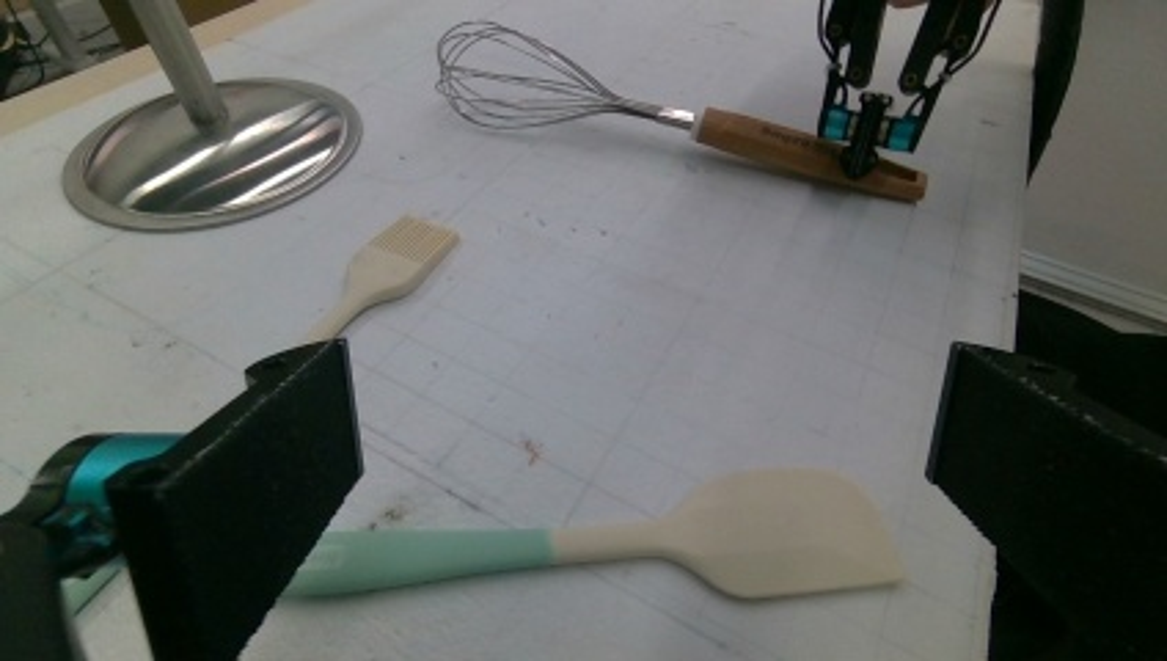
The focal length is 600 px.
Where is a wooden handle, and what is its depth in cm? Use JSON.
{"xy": [780, 147], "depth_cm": 30.7}
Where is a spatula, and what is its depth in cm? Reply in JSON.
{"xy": [392, 265], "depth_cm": 25.9}
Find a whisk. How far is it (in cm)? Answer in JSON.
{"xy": [513, 84], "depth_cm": 38.2}
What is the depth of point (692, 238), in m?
0.285
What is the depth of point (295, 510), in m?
0.075
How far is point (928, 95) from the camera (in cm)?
27.2
